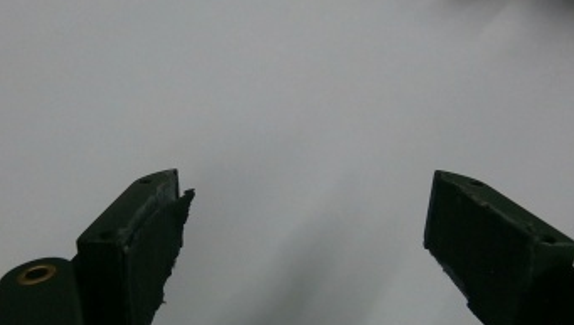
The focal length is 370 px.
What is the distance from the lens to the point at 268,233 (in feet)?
0.58

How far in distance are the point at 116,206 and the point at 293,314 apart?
10.5 centimetres

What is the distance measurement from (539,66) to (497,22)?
5.4cm

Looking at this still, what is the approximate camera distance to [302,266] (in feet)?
0.56

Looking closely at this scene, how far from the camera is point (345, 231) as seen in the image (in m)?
0.18

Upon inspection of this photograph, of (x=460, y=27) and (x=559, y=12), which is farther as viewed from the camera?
(x=559, y=12)

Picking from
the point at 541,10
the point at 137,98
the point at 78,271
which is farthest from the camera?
the point at 541,10

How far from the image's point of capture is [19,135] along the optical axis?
0.632 feet

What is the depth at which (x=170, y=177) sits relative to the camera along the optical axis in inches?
3.79

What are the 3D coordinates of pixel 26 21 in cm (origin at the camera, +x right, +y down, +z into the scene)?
(-18.1, -9.8, 24.6)

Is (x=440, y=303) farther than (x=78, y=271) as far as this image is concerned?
Yes

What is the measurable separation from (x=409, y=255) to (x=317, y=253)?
46 millimetres

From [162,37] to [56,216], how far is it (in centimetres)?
14.2

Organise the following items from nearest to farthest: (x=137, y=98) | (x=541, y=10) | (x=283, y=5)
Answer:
(x=137, y=98) < (x=283, y=5) < (x=541, y=10)

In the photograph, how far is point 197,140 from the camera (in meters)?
0.20

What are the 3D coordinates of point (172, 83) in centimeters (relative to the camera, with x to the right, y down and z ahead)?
(-7.2, -5.0, 22.8)

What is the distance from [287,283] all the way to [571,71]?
27.8cm

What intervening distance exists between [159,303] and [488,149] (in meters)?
0.22

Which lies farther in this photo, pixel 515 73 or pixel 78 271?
pixel 515 73

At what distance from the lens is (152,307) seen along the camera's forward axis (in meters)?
0.08

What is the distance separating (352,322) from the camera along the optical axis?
6.24 inches

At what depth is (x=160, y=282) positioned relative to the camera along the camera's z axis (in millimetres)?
83

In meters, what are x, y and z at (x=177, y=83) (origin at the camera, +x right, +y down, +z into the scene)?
(-0.069, -0.050, 0.229)
